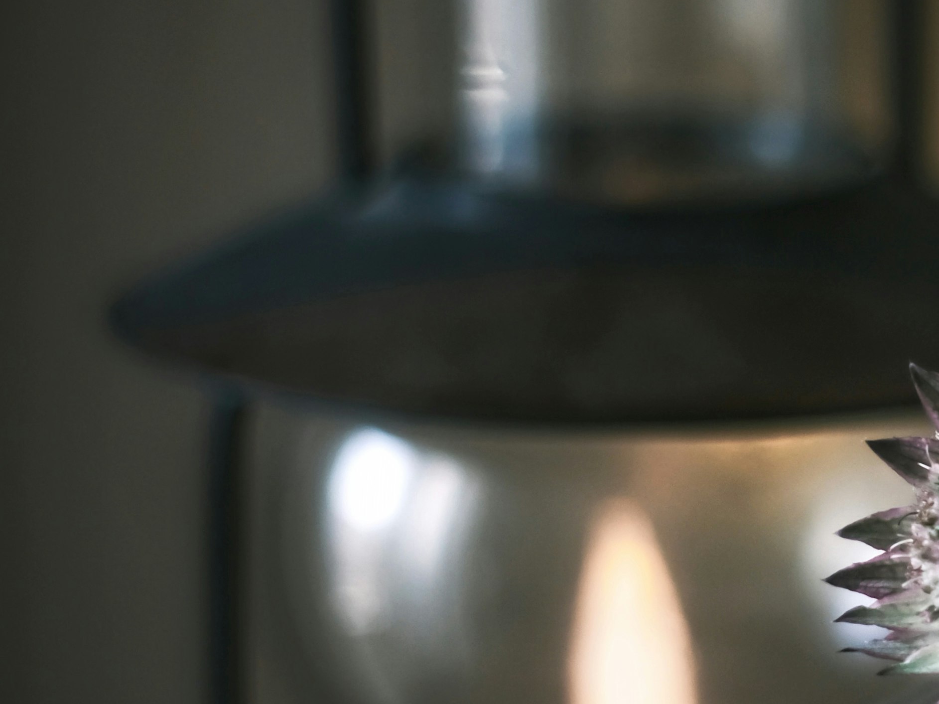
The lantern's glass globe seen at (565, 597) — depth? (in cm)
41 centimetres
